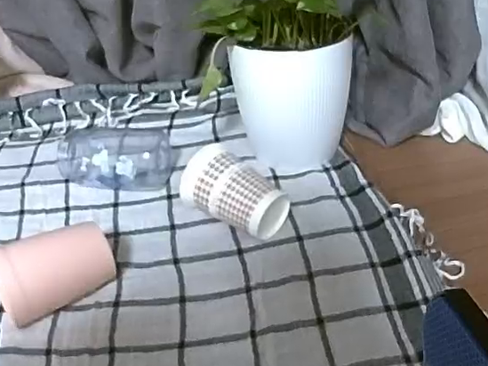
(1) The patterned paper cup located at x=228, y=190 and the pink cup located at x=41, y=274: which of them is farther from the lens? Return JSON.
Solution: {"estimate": "patterned paper cup"}
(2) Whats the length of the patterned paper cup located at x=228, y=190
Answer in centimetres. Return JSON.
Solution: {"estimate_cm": 11.1}
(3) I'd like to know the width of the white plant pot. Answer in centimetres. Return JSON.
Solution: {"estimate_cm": 11.7}
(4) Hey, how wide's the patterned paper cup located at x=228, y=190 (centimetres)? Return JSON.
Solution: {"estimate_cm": 5.8}
